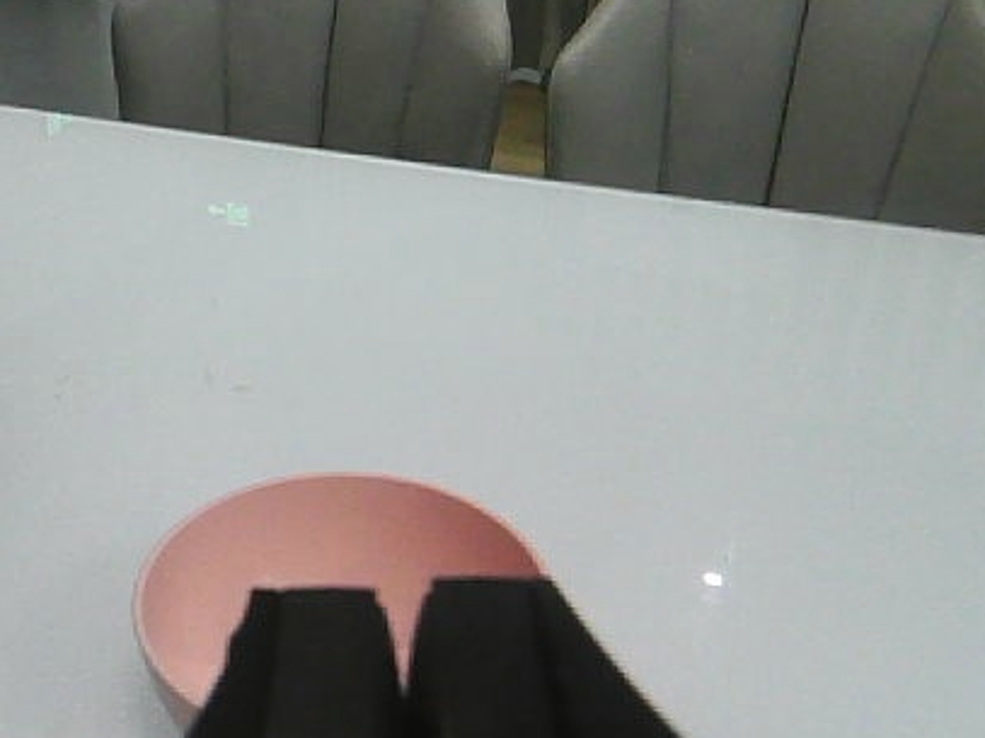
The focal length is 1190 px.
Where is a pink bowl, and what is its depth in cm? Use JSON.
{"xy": [386, 533], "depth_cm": 45.0}
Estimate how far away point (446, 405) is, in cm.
61.5
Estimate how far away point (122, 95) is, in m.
1.410
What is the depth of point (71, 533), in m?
0.504
